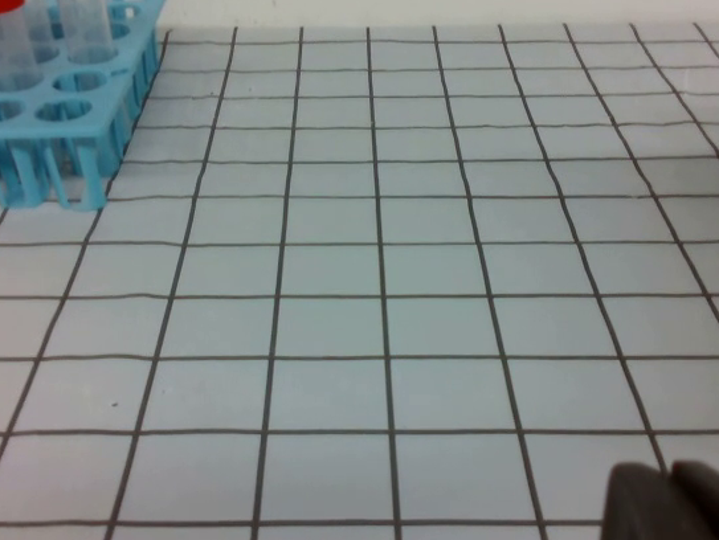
farther from lens, point 190,380 or point 65,45:
Point 65,45
camera depth of point 88,209:
383 millimetres
farther item, point 434,303 vs point 431,143:
Point 431,143
depth offset point 601,166 relative to point 126,389:
134 millimetres
straight-line distance point 434,303 to point 65,45:
232 millimetres
measured distance point 190,380 to point 126,389:
24 millimetres
